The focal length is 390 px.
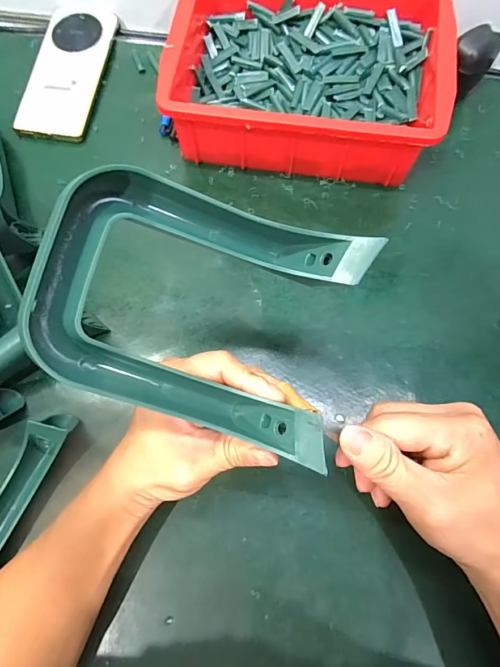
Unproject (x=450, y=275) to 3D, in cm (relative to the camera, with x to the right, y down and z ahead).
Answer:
(18.2, -5.3, 36.4)

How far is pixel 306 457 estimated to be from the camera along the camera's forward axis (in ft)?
0.671

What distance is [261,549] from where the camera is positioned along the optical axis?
294mm

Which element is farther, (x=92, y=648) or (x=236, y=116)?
(x=236, y=116)

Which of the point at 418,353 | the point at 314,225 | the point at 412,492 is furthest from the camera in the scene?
the point at 314,225

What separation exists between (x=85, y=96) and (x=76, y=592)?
0.452 meters

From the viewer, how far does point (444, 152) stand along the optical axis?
40.3cm

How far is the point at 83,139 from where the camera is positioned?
0.411 meters

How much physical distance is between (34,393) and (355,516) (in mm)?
281

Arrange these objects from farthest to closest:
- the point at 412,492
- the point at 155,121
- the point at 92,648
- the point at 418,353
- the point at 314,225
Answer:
the point at 155,121
the point at 314,225
the point at 418,353
the point at 92,648
the point at 412,492

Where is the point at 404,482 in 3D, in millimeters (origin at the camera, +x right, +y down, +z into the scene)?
(79, 76, 204)

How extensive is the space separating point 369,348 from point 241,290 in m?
0.124

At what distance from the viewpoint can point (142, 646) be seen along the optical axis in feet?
0.903

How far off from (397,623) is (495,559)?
4.64 inches

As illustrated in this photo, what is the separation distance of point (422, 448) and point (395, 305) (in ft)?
0.556

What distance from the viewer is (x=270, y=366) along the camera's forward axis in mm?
339

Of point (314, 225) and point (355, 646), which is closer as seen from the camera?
point (355, 646)

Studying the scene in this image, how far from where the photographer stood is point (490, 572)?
209mm

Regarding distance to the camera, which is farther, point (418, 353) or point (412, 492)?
point (418, 353)

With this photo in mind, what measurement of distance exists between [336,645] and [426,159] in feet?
1.399

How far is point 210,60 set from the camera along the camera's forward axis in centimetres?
40.9

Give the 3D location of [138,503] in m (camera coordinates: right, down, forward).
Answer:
(-0.070, 0.106, 0.244)

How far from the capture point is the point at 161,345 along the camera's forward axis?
13.62 inches
